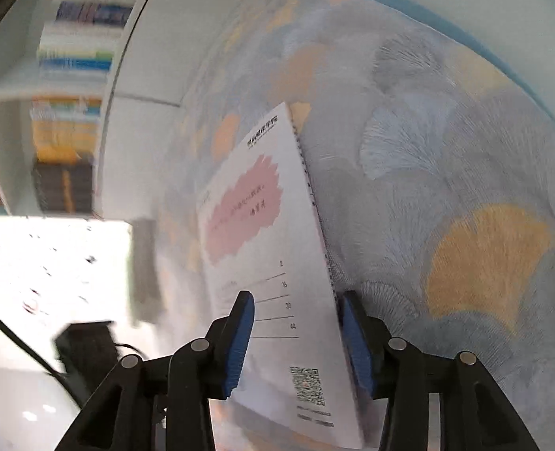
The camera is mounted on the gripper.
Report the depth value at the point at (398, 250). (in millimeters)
107 mm
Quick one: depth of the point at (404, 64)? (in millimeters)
102 mm
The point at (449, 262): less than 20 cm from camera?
yes
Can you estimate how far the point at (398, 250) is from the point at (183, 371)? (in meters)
0.105 m
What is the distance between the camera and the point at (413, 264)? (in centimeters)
10.1 cm
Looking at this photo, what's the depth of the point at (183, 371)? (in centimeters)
6.4 cm
